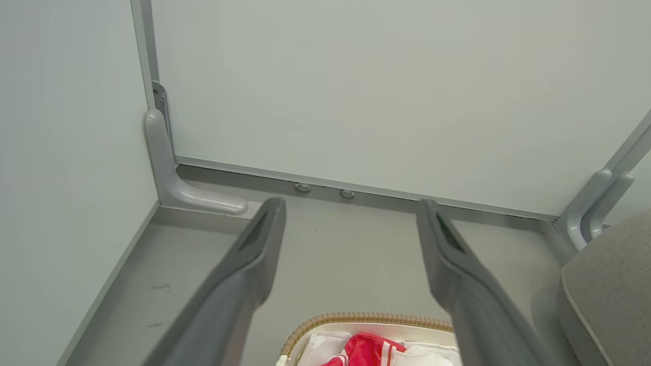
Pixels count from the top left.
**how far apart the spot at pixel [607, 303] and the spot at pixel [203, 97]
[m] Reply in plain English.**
Measured in 3D, the distance from the spot at pixel [607, 303] to the spot at pixel [203, 97] is 0.777 metres.

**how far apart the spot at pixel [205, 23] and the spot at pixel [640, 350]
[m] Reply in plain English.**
Measured in 3D, the distance from the spot at pixel [205, 23] to the spot at pixel [640, 350] is 0.826 metres.

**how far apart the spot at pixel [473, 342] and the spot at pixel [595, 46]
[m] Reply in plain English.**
Measured in 3D, the distance from the spot at pixel [473, 342] to the spot at pixel [595, 46] is 0.718 metres.

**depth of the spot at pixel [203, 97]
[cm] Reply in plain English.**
The distance between the lens and the spot at pixel [203, 97] is 62.3 centimetres.

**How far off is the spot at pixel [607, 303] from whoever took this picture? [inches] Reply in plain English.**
The spot at pixel [607, 303] has a depth from the camera of 18.7 inches.

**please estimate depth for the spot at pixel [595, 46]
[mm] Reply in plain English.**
Seen from the camera, the spot at pixel [595, 46] lies at a depth of 545 millimetres.

